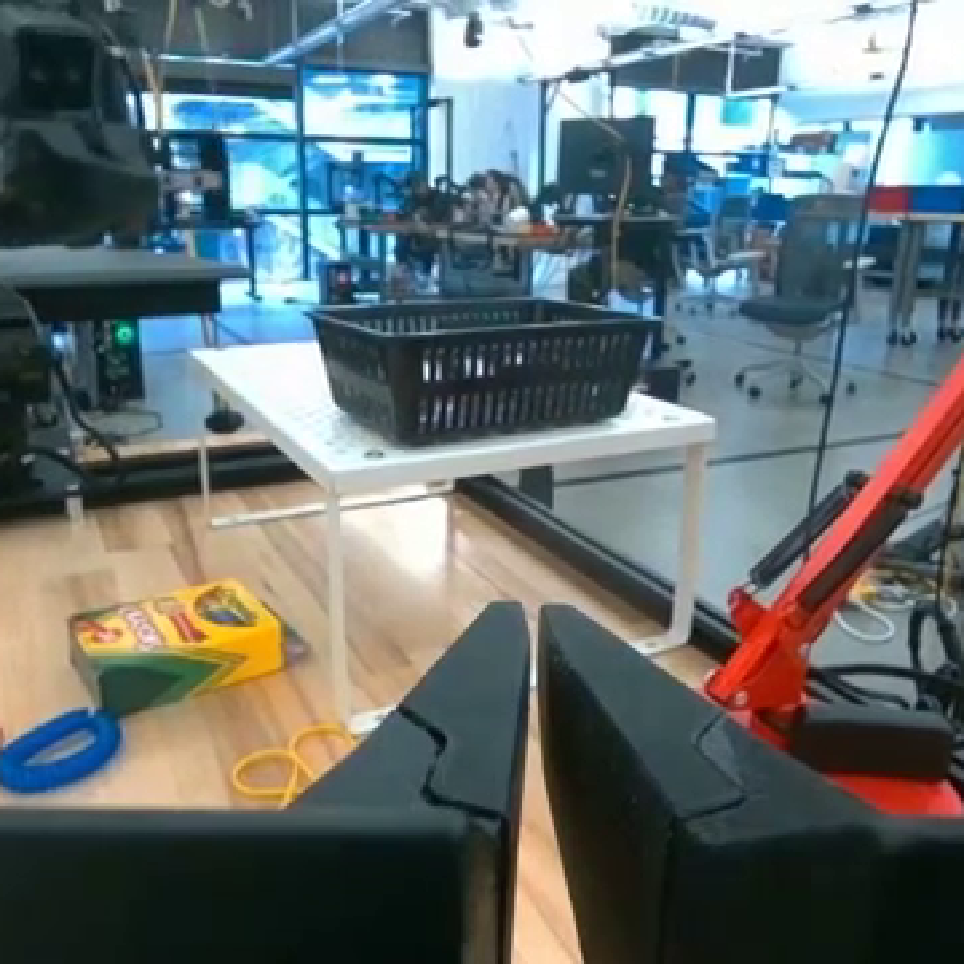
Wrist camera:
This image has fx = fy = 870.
Operator: Which way is the small black slotted basket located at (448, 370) from the gripper, left or right?
Robot: left
Operator: How far to go forward till I'm level with the small black slotted basket (m)? Leave out the unit.
Robot: 0.281
